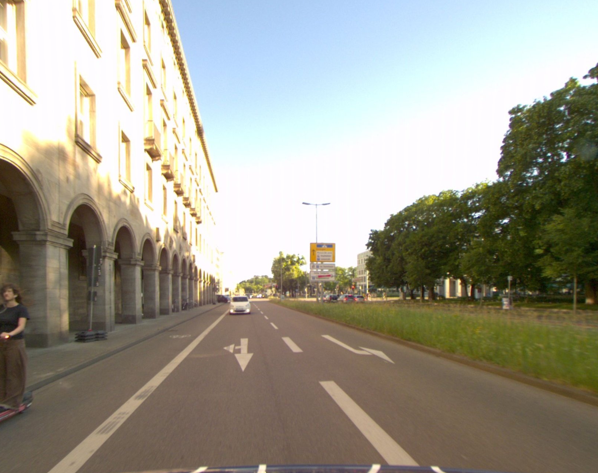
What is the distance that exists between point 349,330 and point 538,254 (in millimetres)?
23451

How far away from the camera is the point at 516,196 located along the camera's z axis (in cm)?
3157

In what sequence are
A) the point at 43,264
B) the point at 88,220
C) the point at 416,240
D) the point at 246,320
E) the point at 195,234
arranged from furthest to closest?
1. the point at 416,240
2. the point at 195,234
3. the point at 246,320
4. the point at 88,220
5. the point at 43,264

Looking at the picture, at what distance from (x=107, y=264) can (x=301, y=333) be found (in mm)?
8120

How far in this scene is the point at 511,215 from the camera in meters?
37.1

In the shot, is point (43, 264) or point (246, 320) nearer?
point (43, 264)

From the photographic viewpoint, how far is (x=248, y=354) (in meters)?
8.80

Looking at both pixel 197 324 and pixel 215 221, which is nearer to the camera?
pixel 197 324

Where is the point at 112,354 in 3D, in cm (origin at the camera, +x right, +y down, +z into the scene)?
(-514, 317, 829)

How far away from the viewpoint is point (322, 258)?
26.0 meters

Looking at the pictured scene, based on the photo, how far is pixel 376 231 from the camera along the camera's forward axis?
61.4 meters

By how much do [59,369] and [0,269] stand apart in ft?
23.9

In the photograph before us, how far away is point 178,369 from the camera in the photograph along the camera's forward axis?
23.1ft

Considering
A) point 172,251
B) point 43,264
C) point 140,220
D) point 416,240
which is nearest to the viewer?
point 43,264

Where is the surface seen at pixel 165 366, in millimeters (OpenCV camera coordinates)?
(-3219, 3065, 7326)

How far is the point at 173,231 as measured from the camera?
24.2 metres

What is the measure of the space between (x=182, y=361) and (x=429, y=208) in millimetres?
47194

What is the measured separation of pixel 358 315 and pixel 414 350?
6.37 m

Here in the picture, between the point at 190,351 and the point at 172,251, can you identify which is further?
the point at 172,251

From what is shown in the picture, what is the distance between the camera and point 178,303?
84.6ft

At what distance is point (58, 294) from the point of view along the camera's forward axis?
874 cm

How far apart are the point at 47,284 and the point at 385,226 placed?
5931cm

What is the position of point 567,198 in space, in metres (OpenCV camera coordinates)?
(18.86, -2.35, 27.18)
